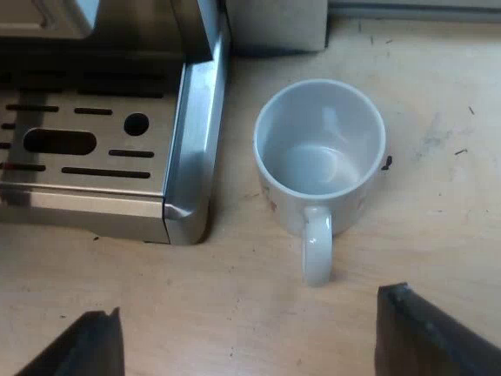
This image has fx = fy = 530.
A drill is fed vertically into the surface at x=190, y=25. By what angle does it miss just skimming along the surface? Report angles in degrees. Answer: Around 1 deg
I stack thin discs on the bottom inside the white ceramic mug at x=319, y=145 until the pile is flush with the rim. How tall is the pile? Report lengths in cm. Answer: Around 9.0 centimetres
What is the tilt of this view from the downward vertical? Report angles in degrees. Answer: Around 22 deg
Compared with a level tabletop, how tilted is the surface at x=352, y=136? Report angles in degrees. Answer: Around 90 deg
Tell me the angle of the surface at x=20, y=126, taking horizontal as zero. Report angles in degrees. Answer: Around 1 deg
